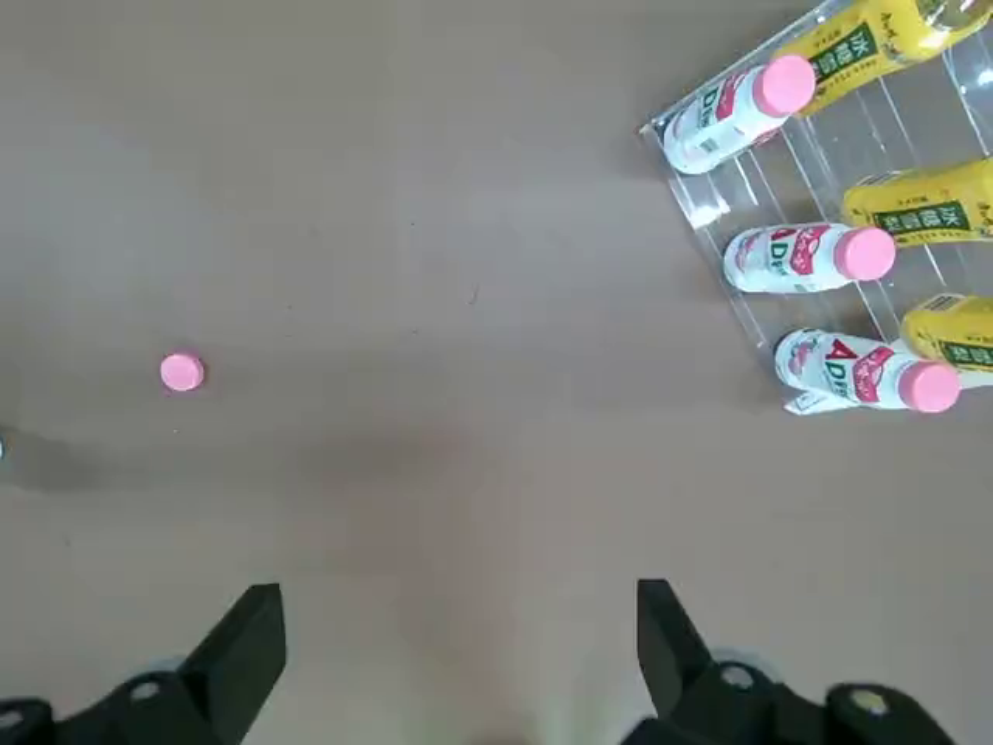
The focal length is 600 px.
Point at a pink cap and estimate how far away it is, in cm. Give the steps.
Pixel: (180, 371)
Edges: (160, 372), (205, 372)
Size in pixels = 205 - 160 = 45 px
Actual size ≈ 4.6 cm
Depth = focal length · actual size / size in pixels = 600 · 4.6 / 45 = 61.3 cm
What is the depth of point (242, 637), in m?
0.116
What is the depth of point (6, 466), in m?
0.636
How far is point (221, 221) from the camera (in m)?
0.605
